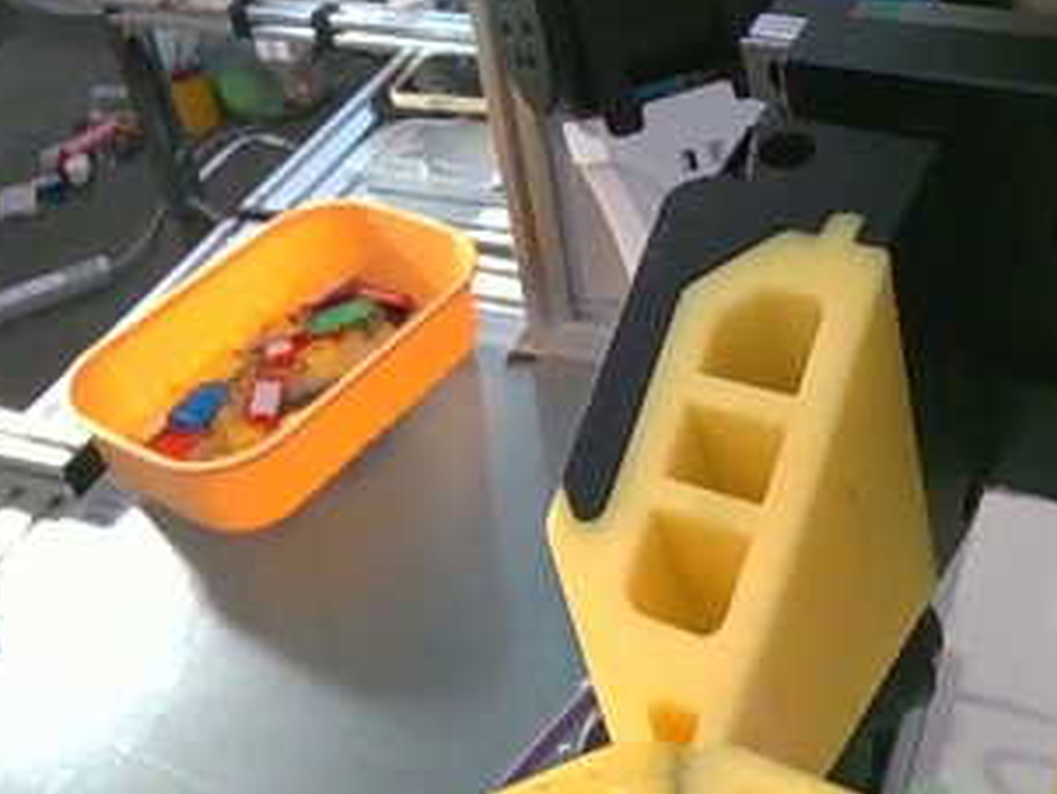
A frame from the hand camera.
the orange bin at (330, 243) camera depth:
0.92 metres
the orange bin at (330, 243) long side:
0.25 metres
